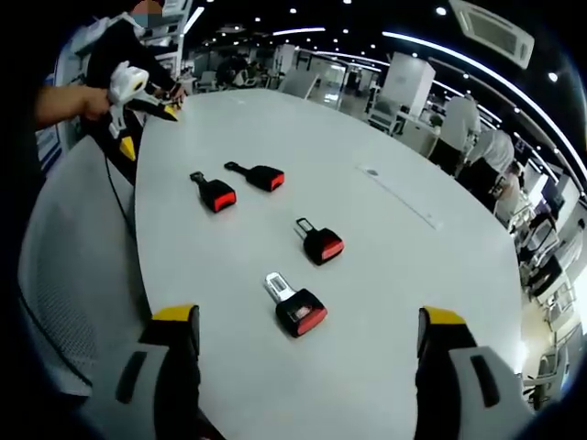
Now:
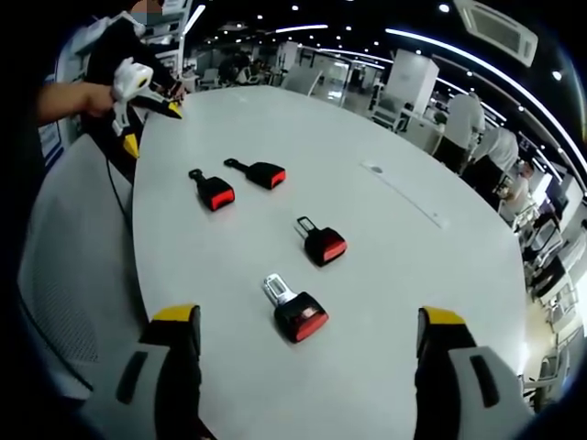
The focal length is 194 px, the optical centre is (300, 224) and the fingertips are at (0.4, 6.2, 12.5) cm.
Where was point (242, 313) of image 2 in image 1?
[245, 310]
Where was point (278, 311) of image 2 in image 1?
[279, 307]
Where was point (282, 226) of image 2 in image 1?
[281, 228]
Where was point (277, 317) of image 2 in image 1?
[278, 313]
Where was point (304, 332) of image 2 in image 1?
[304, 326]
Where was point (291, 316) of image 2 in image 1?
[292, 312]
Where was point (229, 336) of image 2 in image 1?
[232, 332]
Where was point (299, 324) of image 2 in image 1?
[300, 319]
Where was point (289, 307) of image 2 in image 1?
[290, 303]
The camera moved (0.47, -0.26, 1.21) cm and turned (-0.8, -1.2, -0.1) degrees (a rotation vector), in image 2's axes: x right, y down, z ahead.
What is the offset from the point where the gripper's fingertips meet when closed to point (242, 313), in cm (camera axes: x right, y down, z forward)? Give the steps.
In image 1: (245, 310)
Lens distortion: too large to triangulate
Depth by eye: about 20.5 cm
Right of the camera: about -6.8 cm
Down from the camera: about 10.6 cm
From the fingertips = (right, down, depth) - fingertips = (-6.8, 10.6, 20.5) - (0.4, 6.2, 12.5) = (-7.2, 4.4, 8.0) cm
If I closed now, would that point be between the fingertips? no
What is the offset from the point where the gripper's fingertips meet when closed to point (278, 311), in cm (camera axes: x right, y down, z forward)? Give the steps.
In image 1: (279, 307)
Lens distortion: small
With the camera's turn undone = (279, 307) rotated by (0.8, 1.2, 0.1) degrees = (283, 304)
Parallax in y = 304 - 311 = -7 px, too small to triangulate
Depth by eye: about 19.7 cm
Right of the camera: about -2.4 cm
Down from the camera: about 9.5 cm
From the fingertips = (right, down, depth) - fingertips = (-2.4, 9.5, 19.7) - (0.4, 6.2, 12.5) = (-2.8, 3.3, 7.2) cm
If I closed now, would that point be between the fingertips? no
